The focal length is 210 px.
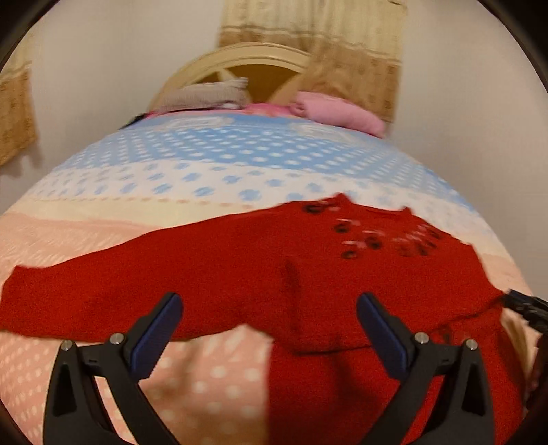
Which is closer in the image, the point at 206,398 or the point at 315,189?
the point at 206,398

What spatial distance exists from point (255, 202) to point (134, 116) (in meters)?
1.951

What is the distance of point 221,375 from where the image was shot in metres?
0.129

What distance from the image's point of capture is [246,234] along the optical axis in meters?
0.247

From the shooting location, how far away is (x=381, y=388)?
113mm

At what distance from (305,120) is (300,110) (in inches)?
5.77

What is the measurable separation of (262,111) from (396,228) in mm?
1116

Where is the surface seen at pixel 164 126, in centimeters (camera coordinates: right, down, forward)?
(-45.7, -47.7, 75.8)

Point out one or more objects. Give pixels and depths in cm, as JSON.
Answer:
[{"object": "red knitted sweater", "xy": [239, 274], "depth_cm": 20.1}, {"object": "headboard", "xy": [246, 62], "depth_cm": 118.9}, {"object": "pink pillow", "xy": [339, 115], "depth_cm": 102.1}, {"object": "grey folded cloth", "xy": [205, 94], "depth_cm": 114.0}]

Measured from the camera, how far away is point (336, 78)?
4.007 feet

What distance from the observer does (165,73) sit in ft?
3.990

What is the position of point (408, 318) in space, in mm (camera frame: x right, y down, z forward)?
(139, 83, 163)

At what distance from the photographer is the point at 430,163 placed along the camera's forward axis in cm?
153.5

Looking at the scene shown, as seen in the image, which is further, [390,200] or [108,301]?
[390,200]

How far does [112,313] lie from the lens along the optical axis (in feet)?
0.476

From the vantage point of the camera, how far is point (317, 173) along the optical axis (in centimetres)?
43.0

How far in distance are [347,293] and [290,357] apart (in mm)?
83

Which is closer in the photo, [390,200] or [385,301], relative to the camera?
[385,301]
